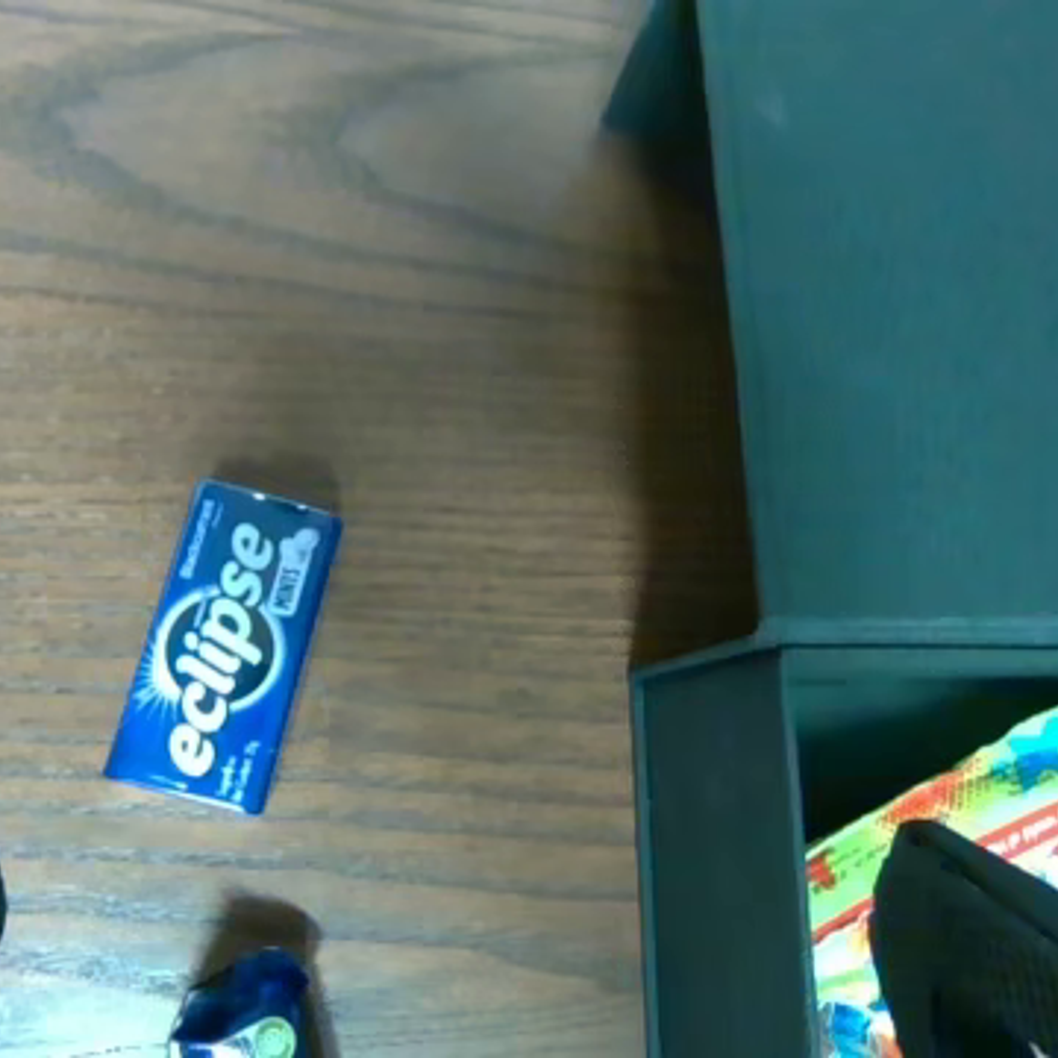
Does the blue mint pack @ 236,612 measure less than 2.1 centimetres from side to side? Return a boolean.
false

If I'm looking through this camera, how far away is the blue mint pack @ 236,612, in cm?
23.6 centimetres

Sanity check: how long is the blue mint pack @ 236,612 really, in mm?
75 millimetres

